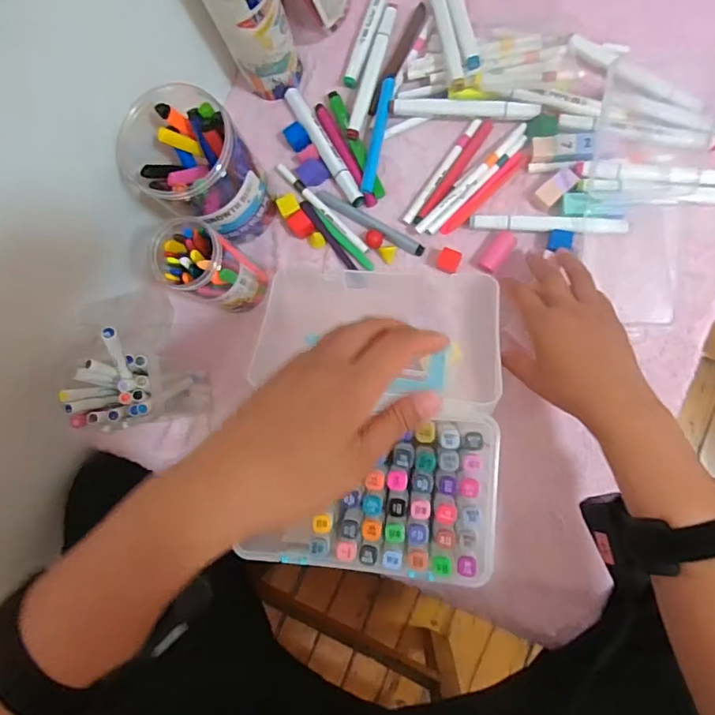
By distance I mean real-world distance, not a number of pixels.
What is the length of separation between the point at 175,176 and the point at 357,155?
0.186m

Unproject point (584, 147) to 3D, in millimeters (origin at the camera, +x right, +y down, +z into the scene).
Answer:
(218, -201, 484)

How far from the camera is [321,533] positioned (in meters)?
0.355

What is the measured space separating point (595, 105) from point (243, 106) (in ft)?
1.203

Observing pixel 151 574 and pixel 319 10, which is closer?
pixel 151 574

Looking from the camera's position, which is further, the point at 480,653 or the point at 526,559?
the point at 480,653

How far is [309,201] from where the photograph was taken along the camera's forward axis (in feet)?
1.738

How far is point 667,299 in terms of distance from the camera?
478 millimetres

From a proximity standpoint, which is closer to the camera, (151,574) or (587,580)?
(151,574)

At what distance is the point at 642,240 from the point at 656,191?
0.149ft

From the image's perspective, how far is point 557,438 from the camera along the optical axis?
48.3 cm

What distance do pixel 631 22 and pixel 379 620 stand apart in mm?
980

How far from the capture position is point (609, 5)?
528 mm

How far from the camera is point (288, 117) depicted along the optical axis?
552mm

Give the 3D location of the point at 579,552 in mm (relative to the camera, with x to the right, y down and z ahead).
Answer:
(208, 183, 471)

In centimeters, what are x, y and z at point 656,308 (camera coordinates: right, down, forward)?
(28.5, -4.7, 47.9)

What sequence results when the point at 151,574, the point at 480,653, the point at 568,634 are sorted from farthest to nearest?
the point at 480,653 → the point at 568,634 → the point at 151,574

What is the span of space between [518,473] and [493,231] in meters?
0.242

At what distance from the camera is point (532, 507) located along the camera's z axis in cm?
48.6

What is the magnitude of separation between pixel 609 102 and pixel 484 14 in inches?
6.39

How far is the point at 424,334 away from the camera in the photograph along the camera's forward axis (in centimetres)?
29.8

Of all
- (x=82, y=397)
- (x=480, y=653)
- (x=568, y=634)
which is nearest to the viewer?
(x=82, y=397)

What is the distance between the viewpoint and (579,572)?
0.470 metres
